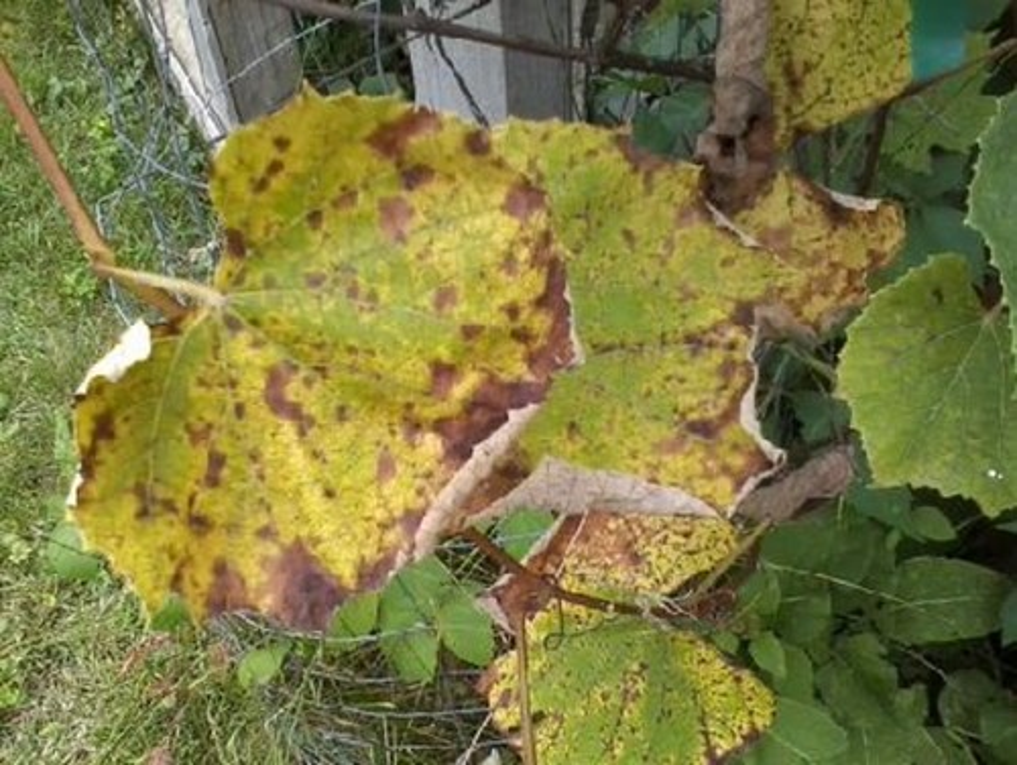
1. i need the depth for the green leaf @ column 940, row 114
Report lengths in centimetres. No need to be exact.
83 cm
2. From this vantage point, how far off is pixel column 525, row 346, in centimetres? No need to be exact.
50 cm
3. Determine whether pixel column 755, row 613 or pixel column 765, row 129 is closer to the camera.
pixel column 765, row 129
